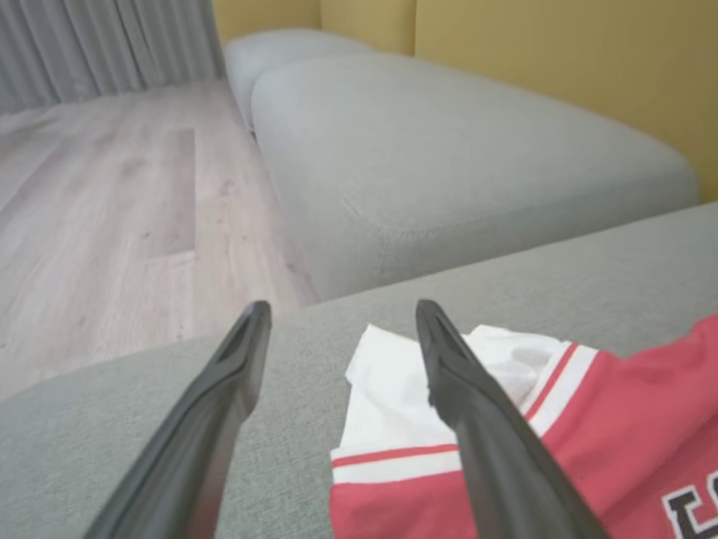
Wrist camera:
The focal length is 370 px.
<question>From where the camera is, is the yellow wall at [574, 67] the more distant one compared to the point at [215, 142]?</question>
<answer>No.</answer>
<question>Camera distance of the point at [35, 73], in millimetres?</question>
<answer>2486 mm or so.</answer>
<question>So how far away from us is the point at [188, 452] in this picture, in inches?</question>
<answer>2.3 in.</answer>
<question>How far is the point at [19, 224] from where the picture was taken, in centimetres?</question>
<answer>116.1 cm from the camera.</answer>
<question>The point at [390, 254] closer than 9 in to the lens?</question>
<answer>No.</answer>
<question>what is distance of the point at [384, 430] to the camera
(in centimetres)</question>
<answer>I'd say 18.5 cm.</answer>
